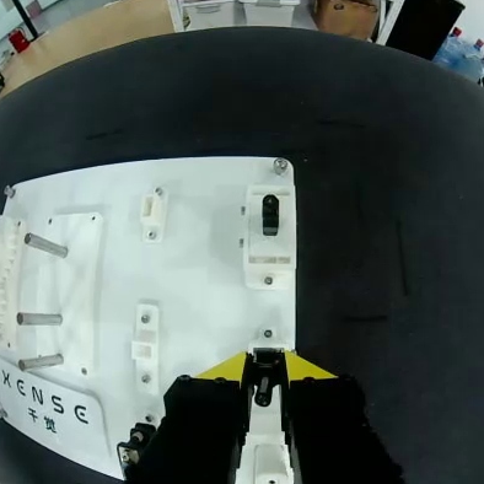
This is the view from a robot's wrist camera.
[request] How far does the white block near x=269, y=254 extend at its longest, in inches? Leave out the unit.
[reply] 2.5
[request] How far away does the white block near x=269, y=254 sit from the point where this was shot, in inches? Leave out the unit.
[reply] 5.6
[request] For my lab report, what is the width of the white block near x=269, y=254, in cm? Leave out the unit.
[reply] 2.7
